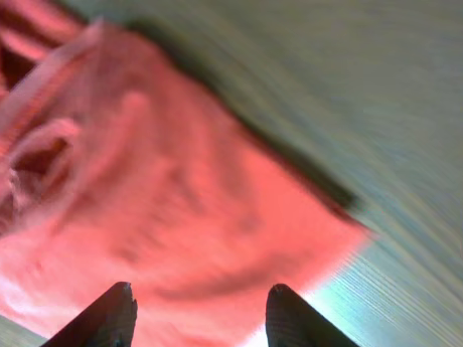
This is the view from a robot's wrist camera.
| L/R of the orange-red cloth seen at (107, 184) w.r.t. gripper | left |
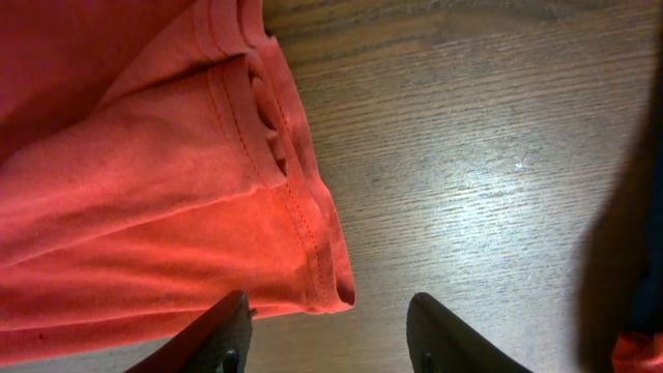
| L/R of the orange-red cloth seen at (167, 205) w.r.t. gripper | left |
